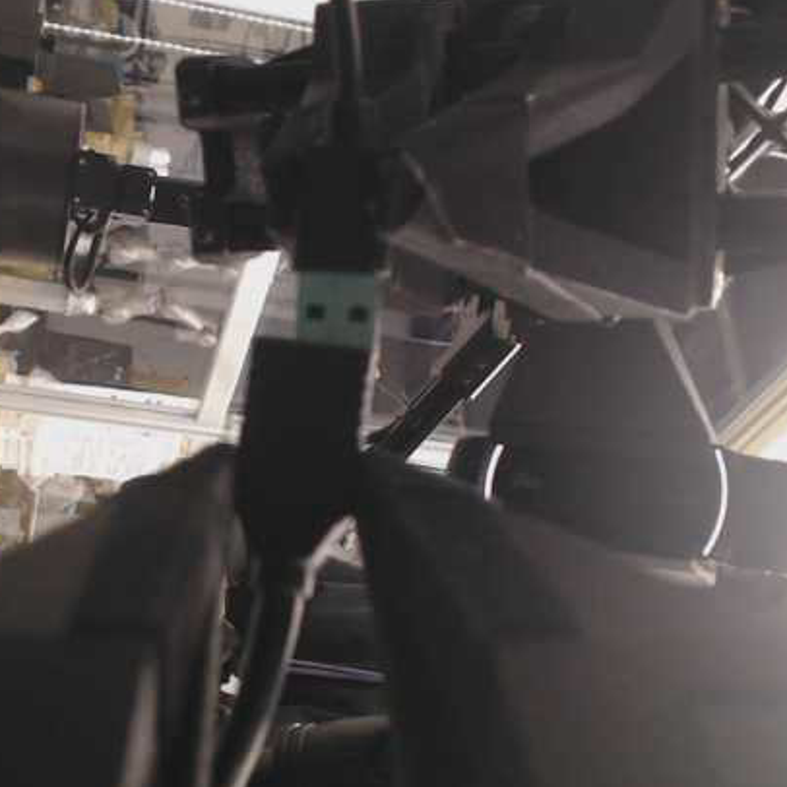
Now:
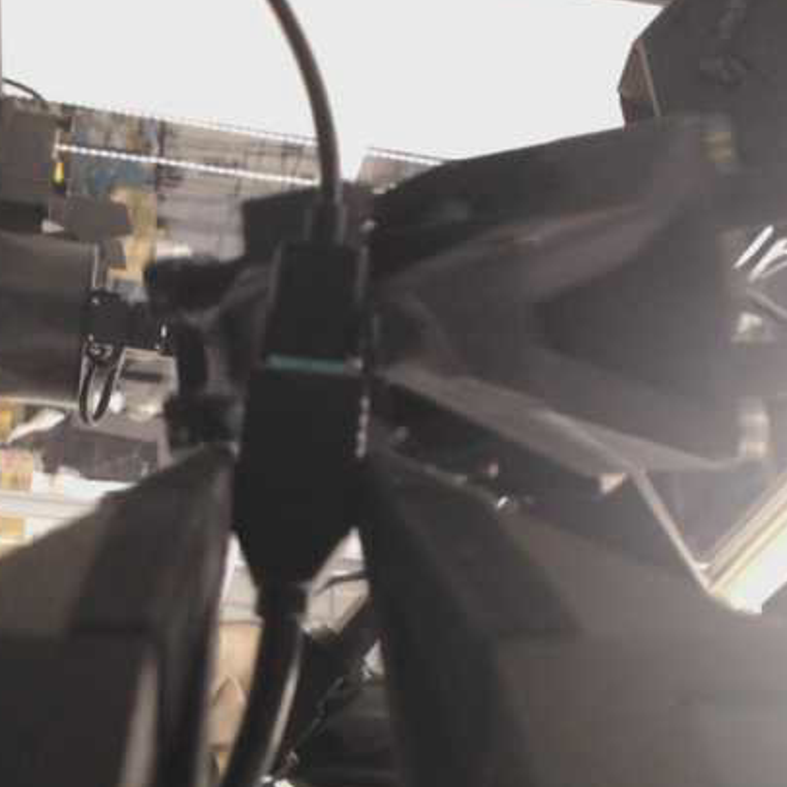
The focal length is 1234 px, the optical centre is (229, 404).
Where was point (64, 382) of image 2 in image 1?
[49, 244]
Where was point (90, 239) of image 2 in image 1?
[76, 98]
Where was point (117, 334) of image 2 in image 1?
[104, 197]
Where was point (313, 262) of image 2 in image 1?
moved
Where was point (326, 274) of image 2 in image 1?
moved
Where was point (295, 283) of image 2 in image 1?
moved
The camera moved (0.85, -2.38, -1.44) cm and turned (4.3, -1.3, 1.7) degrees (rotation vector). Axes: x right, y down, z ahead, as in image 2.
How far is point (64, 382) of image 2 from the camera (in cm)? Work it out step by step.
Match in image 1: (49, 244)
Lens distortion: small
With the camera's turn undone = (49, 244) rotated by (-4.3, 1.3, -1.7) degrees = (75, 343)
Parallax in y = 343 - 382 = -39 px
Pixels from centre = 343 - 404 = -61 px
Depth = (focal length × move down - pixels from centre × move ahead) / parallax = (1234 × (-2.38) - (-61) × (-1.44)) / (-39) = (-2936.92 - 87.84) / (-39) = -3024.76 / (-39) = 77.6 cm
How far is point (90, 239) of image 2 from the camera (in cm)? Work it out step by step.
Match in image 1: (76, 98)
Lens distortion: small
With the camera's turn undone = (76, 98) rotated by (-4.3, 1.3, -1.7) degrees = (99, 199)
Parallax in y = 199 - 239 = -40 px
Pixels from centre = 199 - 404 = -205 px
Depth = (focal length × move down - pixels from centre × move ahead) / parallax = (1234 × (-2.38) - (-205) × (-1.44)) / (-40) = (-2936.92 - 295.2) / (-40) = -3232.12 / (-40) = 80.8 cm
